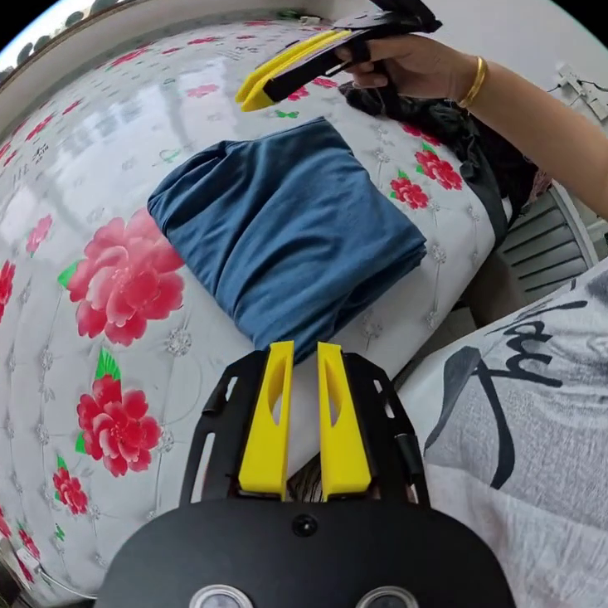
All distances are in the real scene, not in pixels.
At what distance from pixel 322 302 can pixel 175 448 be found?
0.255m

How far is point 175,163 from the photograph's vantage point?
0.356 m

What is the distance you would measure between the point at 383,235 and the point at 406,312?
12.3cm

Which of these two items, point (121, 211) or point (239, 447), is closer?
point (239, 447)

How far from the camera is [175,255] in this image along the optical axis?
0.984ft

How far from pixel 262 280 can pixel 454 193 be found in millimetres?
490

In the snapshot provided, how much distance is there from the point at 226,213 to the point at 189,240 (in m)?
0.060

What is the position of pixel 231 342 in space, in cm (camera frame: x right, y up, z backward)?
(-9.0, -4.6, -27.8)

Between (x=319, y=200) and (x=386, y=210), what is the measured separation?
89 mm

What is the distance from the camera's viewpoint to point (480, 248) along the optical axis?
415 millimetres

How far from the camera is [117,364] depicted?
0.811ft

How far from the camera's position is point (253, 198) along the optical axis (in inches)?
10.86

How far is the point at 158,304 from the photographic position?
278 mm

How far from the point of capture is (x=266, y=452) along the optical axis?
0.062m

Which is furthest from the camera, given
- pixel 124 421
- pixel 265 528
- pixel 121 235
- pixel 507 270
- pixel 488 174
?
pixel 507 270

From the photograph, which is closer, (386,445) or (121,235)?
(386,445)

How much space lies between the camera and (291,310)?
24.6 centimetres

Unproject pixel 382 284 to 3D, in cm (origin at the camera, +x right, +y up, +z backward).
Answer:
(10.4, 2.8, -30.0)

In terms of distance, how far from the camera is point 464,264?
387 millimetres

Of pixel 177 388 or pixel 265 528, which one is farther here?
pixel 177 388

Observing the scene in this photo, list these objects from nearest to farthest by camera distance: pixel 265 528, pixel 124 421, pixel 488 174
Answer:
pixel 265 528 < pixel 124 421 < pixel 488 174

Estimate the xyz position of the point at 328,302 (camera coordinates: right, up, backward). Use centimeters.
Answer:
(2.6, 0.2, -24.9)

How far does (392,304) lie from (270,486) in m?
0.310
